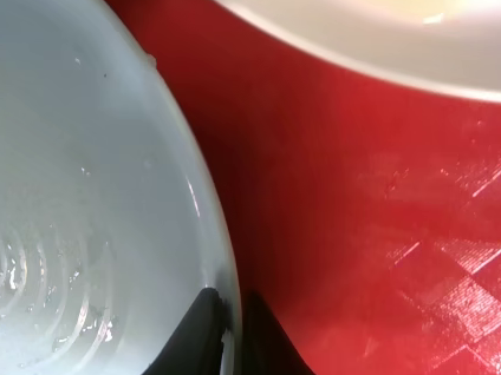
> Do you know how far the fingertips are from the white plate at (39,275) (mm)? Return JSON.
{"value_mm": 56}
